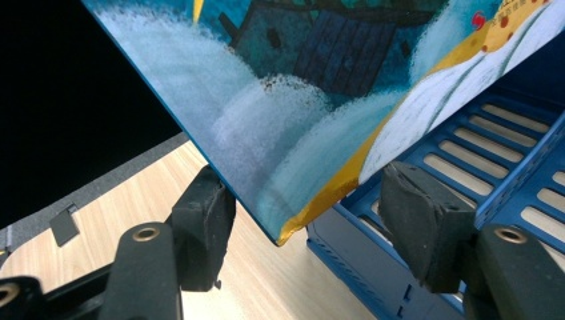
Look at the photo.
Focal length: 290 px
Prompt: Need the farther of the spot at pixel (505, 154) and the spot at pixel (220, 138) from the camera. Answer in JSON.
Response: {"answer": "spot at pixel (505, 154)"}

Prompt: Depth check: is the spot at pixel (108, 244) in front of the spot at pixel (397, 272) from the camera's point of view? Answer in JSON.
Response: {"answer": false}

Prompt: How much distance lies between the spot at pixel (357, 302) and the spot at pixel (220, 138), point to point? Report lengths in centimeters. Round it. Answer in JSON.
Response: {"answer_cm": 18}

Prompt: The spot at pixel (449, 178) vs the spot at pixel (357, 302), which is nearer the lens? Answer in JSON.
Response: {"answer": "spot at pixel (357, 302)"}

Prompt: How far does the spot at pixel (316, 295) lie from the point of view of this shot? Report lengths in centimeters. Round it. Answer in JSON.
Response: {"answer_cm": 21}

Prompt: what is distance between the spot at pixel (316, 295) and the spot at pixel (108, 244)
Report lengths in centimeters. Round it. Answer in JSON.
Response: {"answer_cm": 21}

